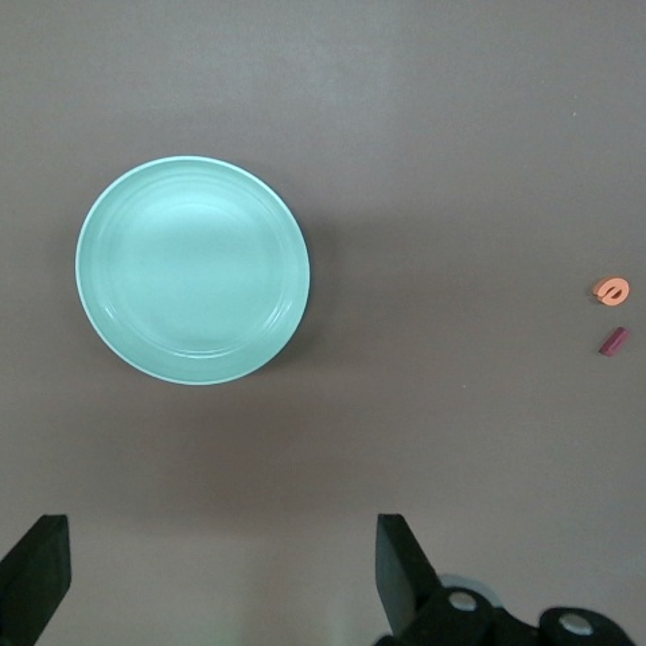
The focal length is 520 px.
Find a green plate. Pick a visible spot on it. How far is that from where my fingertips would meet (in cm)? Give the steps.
Where the fingertips would meet: at (224, 526), depth ≈ 16.4 cm
Green plate: at (194, 263), depth ≈ 45.7 cm
Forward = object depth - fingertip depth = 45.7 - 16.4 = 29.3 cm
Right of the fingertips ≈ -4.5 cm
Down from the fingertips ≈ -12.0 cm
Total distance = √(forward² + right² + down²) = √(29.3² + (-4.5)² + (-12.0)²) = 32.0 cm
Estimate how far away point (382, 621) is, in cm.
59.9
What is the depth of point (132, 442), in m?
0.524
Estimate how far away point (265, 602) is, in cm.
59.1
